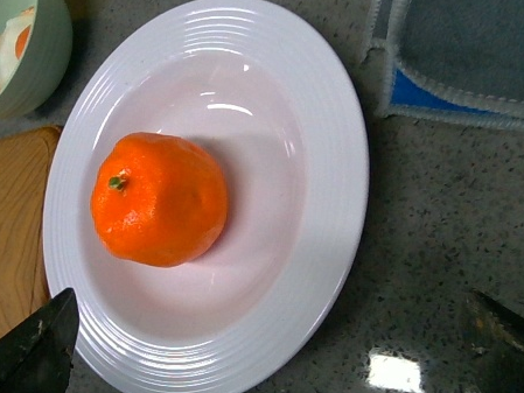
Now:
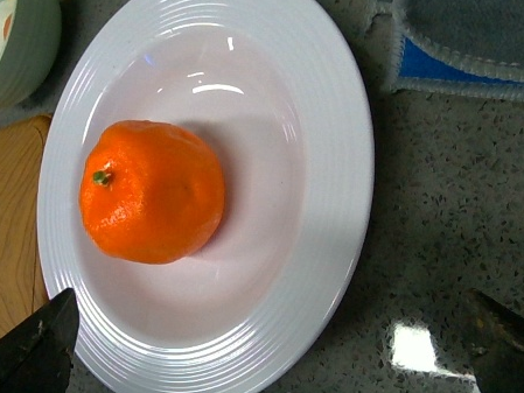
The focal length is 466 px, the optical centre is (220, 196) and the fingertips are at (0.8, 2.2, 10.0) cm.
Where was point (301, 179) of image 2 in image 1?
[301, 192]
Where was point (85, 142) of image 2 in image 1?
[95, 152]
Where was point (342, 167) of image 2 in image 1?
[340, 181]
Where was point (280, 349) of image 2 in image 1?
[277, 345]
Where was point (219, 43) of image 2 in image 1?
[229, 67]
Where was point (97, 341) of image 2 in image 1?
[98, 338]
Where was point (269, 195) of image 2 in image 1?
[269, 206]
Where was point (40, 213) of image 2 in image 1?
[46, 218]
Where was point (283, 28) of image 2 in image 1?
[288, 56]
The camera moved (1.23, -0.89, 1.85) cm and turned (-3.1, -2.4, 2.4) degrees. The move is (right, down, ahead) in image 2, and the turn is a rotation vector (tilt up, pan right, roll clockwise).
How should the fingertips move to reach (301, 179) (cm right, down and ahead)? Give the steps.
In image 1: (301, 192)
Lens distortion: small
Without the rotation = (301, 192) rotated by (3.1, 2.4, -2.4) degrees = (321, 163)
Disparity in x = 321 - 301 = 20 px
Pixels from centre = 321 - 220 = 101 px
Depth = (focal length * move right - pixels from centre * move ahead) / disparity = (466 * 1.23 - 101 * 1.85) / 20 = (573.18 - 186.85) / 20 = 386.33 / 20 = 19.3 cm
Right of the camera = (x - centre x) * depth / focal length = (301 - 220) * 19.3 / 466 = 3.4 cm
Down from the camera = (y - centre y) * depth / focal length = (179 - 196) * 19.3 / 466 = -0.7 cm
Offset = (right, down, depth) - fingertips = (3.4, -0.7, 19.3) - (0.8, 2.2, 10.0) = (2.6, -2.9, 9.3) cm
Between the fingers? no
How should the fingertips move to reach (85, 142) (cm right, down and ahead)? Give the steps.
In image 1: (95, 152)
Lens distortion: small
Without the rotation = (95, 152) rotated by (3.1, 2.4, -2.4) degrees = (113, 132)
Disparity in x = 113 - 85 = 28 px
Pixels from centre = 113 - 220 = -107 px
Depth = (focal length * move right - pixels from centre * move ahead) / disparity = (466 * 1.23 - (-107) * 1.85) / 28 = (573.18 - (-197.95)) / 28 = 771.13 / 28 = 27.5 cm
Right of the camera = (x - centre x) * depth / focal length = (85 - 220) * 27.5 / 466 = -8.0 cm
Down from the camera = (y - centre y) * depth / focal length = (142 - 196) * 27.5 / 466 = -3.2 cm
Offset = (right, down, depth) - fingertips = (-8.0, -3.2, 27.5) - (0.8, 2.2, 10.0) = (-8.8, -5.4, 17.5) cm
Between the fingers? no
